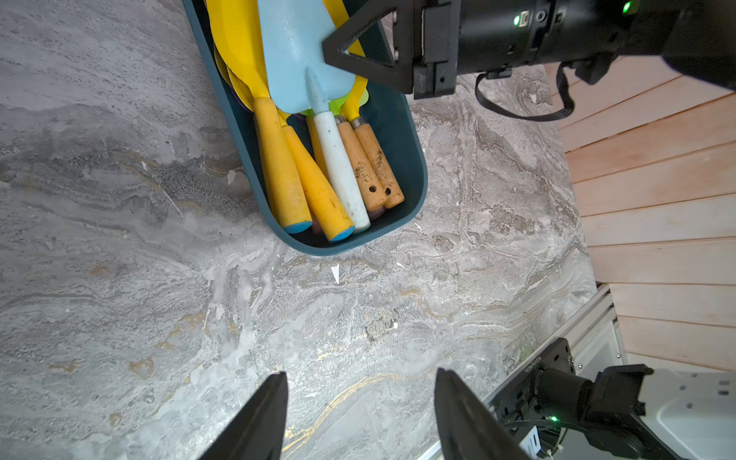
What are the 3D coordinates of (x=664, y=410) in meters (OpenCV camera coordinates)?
(0.309, 0.167, 0.262)

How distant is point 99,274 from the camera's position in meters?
0.184

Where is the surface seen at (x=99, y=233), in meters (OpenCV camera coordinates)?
(-0.190, -0.002, 0.187)

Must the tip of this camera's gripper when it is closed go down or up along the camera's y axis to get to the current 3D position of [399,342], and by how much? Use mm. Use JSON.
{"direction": "down", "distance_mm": 65}

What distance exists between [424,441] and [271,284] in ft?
0.812

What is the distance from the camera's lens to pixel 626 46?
0.515 feet

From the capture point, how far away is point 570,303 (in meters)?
0.473

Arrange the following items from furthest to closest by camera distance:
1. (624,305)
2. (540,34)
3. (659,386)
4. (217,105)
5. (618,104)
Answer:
(624,305)
(618,104)
(659,386)
(217,105)
(540,34)

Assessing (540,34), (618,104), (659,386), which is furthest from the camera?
(618,104)

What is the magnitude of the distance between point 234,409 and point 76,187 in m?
0.197

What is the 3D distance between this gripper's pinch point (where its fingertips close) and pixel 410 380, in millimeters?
235

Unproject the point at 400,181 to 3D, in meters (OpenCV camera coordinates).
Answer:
(0.040, -0.052, 0.269)

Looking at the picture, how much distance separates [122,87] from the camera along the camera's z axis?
0.201 m

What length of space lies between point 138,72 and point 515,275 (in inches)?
19.68

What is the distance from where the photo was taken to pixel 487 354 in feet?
1.183

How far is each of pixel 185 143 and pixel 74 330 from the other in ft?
0.485

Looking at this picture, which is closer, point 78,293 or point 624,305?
point 78,293

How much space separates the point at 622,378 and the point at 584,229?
0.357 metres

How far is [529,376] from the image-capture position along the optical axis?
0.383 m

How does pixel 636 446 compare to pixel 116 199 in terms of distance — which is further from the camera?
pixel 636 446

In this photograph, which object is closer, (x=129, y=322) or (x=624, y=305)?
(x=129, y=322)

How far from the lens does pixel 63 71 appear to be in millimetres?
186

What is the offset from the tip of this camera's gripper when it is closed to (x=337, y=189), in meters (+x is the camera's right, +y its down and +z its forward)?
(-0.020, -0.087, 0.123)

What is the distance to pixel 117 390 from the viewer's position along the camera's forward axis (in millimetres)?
183

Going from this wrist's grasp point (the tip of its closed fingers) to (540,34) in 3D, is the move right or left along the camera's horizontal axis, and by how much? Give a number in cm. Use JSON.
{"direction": "right", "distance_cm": 11.0}

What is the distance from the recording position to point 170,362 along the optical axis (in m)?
0.198

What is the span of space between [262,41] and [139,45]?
0.106m
